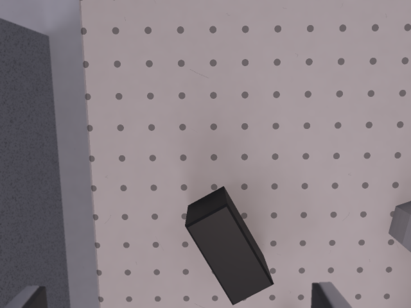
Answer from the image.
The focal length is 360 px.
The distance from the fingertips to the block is 0.115 m.
